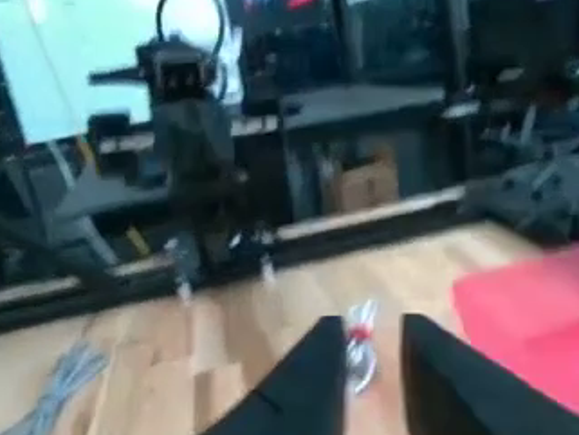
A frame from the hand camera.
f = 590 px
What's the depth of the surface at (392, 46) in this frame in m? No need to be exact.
3.5 m
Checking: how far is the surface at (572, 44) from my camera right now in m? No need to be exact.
2.3 m
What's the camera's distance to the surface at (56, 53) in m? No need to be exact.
2.7 m
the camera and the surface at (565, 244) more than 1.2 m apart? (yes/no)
no
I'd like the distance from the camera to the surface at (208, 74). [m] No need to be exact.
0.6 m
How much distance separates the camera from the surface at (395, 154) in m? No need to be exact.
3.5 m
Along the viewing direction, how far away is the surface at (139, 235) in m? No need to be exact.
1.1 m
